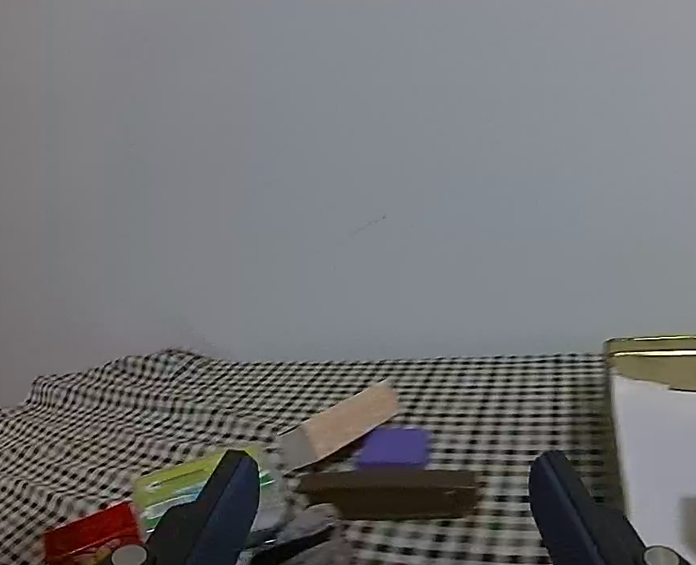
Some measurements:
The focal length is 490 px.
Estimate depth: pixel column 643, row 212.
~38.6 cm
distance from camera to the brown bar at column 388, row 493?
~23.7 cm
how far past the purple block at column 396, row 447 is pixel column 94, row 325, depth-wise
~35.2 cm
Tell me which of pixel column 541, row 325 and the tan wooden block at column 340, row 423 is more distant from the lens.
Pixel column 541, row 325
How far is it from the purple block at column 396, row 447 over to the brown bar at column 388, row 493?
~5.3 cm
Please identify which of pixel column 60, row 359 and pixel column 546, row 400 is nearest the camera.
Pixel column 546, row 400
